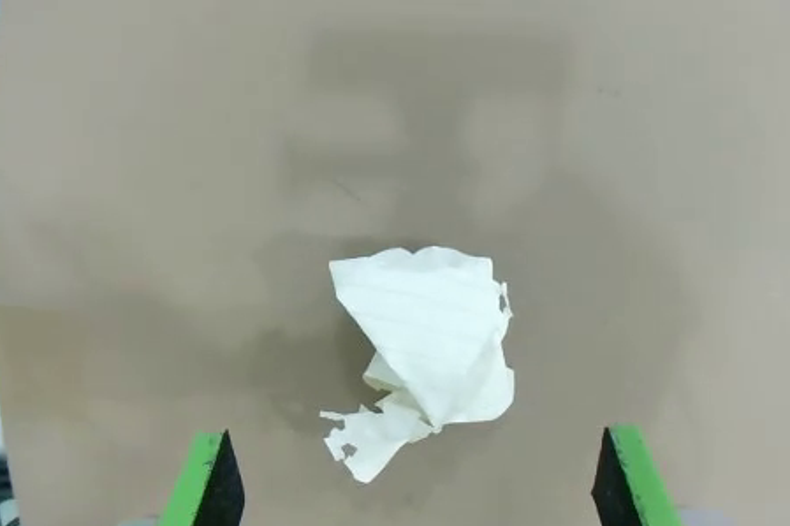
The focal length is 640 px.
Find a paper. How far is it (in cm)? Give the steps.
Pixel: (430, 306)
Edge pixels: (412, 254), (418, 441)
Apparent size = sqrt((418 - 412)**2 + (441 - 254)**2) = 187 px
True size ~ 5.0 cm
Distance = focal length * true size / apparent size = 640 * 5.0 / 187 = 17.1 cm
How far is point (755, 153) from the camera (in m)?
0.19
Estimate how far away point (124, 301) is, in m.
0.19
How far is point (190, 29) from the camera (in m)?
0.18
